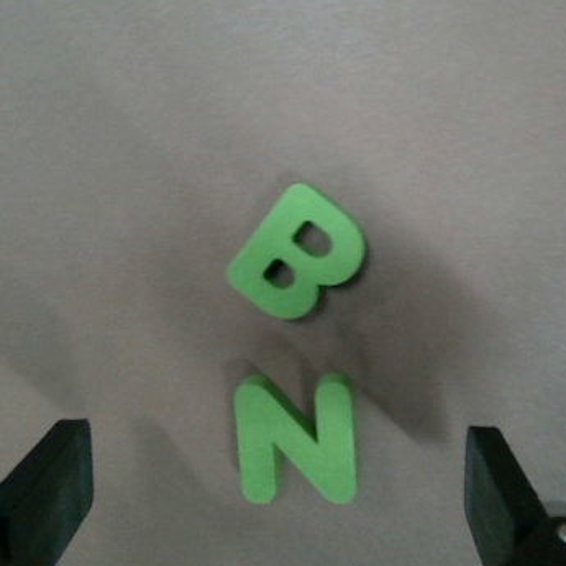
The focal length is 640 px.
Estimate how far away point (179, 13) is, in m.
0.154
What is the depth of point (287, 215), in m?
0.154
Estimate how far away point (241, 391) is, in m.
0.159
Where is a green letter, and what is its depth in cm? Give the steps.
Location: (273, 429)
Edges: (239, 440), (354, 438)
Size in the image = sqrt((354 - 239)^2 + (440 - 438)^2) = 115 px
Physical size ≈ 2.9 cm
Depth = focal length * physical size / size in the image = 640 * 2.9 / 115 = 16.1 cm
